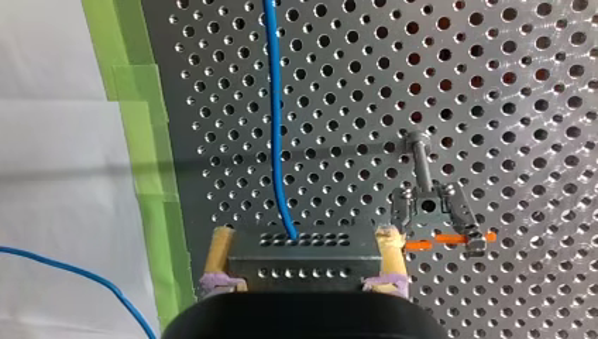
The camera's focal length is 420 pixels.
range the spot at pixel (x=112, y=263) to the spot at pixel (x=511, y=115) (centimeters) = 36.6
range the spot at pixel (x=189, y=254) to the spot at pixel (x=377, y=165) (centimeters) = 18.6
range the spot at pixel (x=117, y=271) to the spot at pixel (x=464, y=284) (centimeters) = 31.4
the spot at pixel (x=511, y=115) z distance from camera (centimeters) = 29.0
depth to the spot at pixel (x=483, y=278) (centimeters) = 33.1
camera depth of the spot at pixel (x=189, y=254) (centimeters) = 38.2
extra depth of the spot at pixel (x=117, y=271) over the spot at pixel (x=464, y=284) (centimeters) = 7.4
